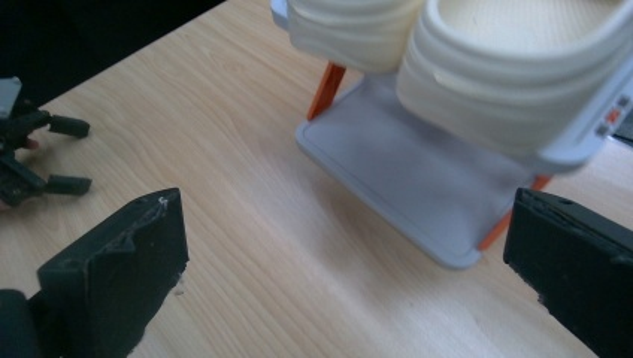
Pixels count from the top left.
- Work out how far the clogs located at (509, 67) is from the surface at (456, 211). I need it in centimeters.
- approx. 19.6 cm
- What's the depth to the surface at (427, 330) (centimeters)?
- approx. 28.2 cm
- Looking at this photo, what's the depth of the clogs located at (509, 67) (centimeters)?
- approx. 16.2 cm
- Please verify whether the lens is less than 10 cm from the surface at (314, 46). Return a boolean.
- false
